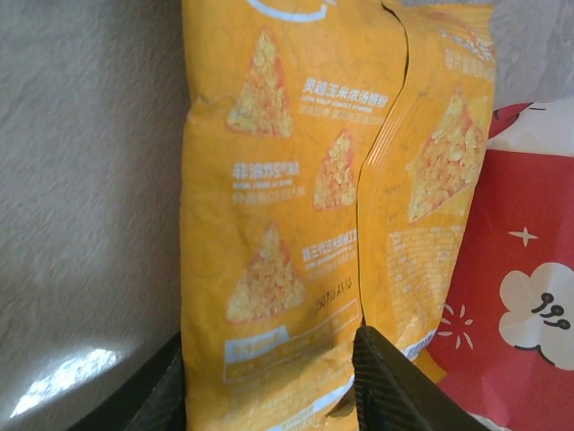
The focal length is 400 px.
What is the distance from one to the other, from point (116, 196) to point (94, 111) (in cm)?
1.6

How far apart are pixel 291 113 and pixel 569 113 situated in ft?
0.412

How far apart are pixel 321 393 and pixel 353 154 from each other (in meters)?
0.060

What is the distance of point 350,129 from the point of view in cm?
9.0

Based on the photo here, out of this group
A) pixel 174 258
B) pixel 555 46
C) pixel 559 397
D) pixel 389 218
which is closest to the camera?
pixel 174 258

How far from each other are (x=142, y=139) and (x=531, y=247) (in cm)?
13.6

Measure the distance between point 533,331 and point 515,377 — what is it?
0.066 ft

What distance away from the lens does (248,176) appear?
0.069m

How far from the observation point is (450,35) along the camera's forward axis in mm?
114

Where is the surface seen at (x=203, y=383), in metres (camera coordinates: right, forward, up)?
(-0.016, 0.075, -0.032)

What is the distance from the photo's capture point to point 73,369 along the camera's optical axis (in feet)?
0.254

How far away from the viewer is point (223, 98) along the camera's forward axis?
0.210ft

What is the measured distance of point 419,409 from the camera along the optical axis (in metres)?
0.061

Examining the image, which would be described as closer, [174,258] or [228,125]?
[228,125]

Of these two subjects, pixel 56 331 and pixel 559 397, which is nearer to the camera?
pixel 56 331

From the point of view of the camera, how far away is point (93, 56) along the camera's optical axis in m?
0.068

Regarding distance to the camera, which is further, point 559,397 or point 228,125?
point 559,397

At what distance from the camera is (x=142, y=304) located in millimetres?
85

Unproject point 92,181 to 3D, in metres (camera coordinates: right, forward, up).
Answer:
(-0.036, 0.072, 0.006)

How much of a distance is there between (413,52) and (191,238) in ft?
0.235

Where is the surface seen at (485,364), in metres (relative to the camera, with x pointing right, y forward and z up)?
(0.078, 0.160, -0.059)

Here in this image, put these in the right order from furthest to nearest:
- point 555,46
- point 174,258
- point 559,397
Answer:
point 555,46
point 559,397
point 174,258

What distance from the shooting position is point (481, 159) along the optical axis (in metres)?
0.142
